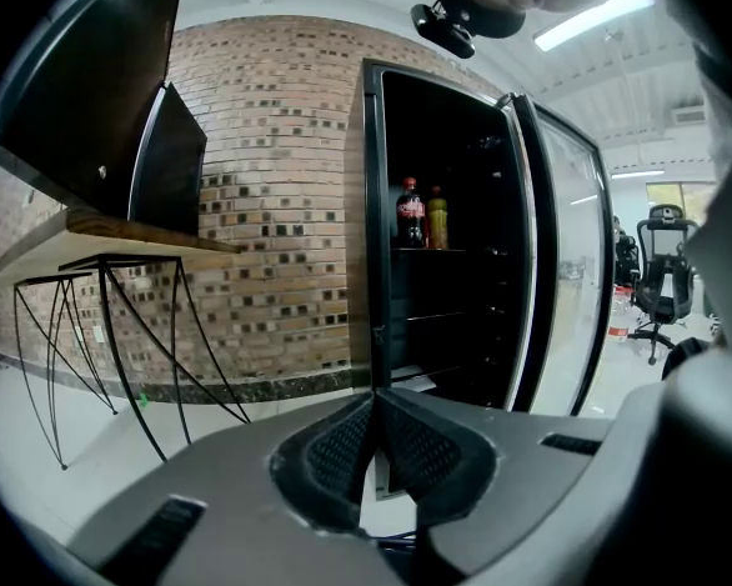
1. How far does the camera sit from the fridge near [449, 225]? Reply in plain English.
Roughly 531 millimeters from the viewpoint.
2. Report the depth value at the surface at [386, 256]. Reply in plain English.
Close to 242 millimeters.
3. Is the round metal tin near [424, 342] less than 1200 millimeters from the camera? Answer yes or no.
This photo doesn't show any round metal tin.
